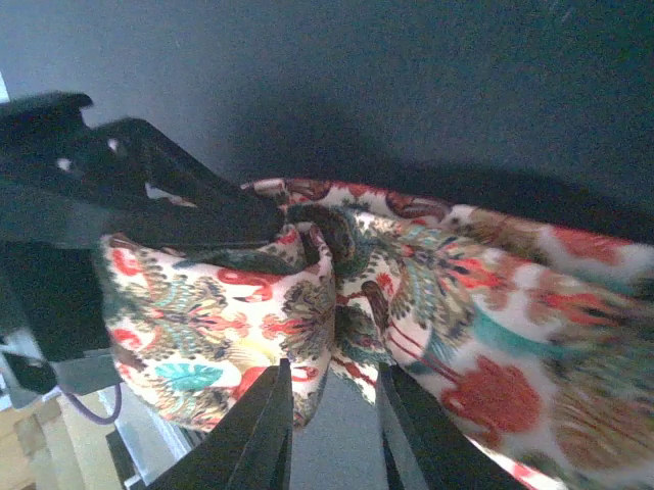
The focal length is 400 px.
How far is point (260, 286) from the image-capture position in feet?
0.30

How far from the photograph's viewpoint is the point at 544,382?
0.07m

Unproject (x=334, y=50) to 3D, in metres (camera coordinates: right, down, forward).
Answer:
(0.003, -0.050, 0.101)

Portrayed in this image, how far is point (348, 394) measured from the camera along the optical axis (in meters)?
0.14

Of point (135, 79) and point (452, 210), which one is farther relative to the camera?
point (135, 79)

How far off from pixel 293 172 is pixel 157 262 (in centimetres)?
5.1

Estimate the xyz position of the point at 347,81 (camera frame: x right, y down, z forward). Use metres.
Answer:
(0.006, -0.042, 0.101)

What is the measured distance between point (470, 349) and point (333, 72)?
75 mm

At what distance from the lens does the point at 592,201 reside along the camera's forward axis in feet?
0.23

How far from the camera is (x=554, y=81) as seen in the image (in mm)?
67

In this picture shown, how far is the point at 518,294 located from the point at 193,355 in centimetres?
7.9

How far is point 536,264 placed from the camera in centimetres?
6.5

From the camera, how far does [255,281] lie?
0.09 metres

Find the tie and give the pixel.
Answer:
[429,297]

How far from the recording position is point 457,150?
0.09 meters

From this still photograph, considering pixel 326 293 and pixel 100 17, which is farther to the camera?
pixel 100 17

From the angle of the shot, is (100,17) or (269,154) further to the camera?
(100,17)

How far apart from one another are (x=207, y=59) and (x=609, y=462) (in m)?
0.16
